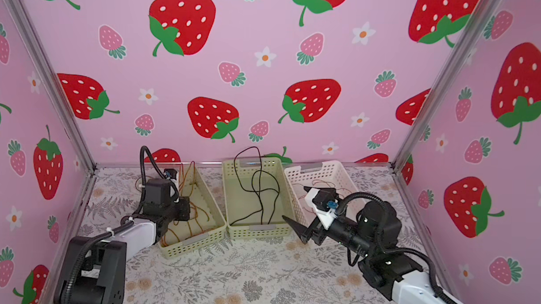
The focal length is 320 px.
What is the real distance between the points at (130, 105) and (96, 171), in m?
0.318
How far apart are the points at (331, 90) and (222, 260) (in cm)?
64.5
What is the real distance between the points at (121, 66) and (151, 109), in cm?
16.8
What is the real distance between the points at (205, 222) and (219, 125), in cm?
34.8
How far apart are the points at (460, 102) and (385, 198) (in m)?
0.364
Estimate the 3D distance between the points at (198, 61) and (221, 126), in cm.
24.5
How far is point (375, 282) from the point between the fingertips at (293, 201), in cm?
24.7
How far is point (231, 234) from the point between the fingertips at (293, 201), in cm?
30.3
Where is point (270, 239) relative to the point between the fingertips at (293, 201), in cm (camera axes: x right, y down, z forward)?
-1.7, 12.6, 27.7
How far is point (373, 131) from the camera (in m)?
1.165
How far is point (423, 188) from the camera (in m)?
1.117
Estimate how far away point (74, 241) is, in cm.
53.9
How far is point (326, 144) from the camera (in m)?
1.207
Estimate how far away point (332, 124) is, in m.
1.139
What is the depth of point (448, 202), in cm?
98.7
